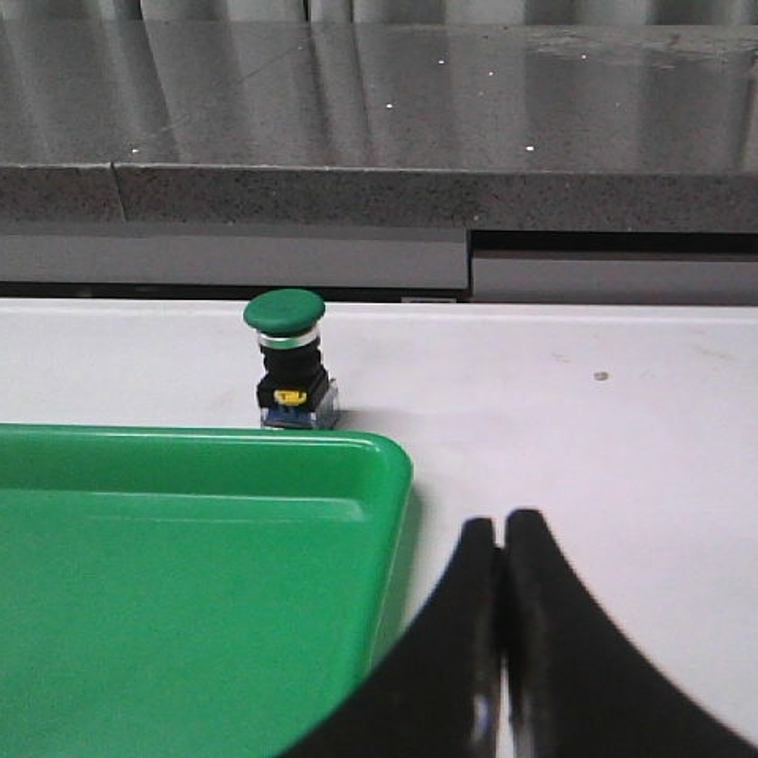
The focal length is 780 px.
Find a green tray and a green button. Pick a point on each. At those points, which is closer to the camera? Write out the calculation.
Green tray: at (193, 575), depth ~ 32.9 cm
Green button: at (281, 311), depth ~ 37.1 cm
Depths: 32.9 < 37.1
Closer: green tray
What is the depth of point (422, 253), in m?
0.539
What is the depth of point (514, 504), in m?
0.369
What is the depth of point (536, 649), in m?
0.078
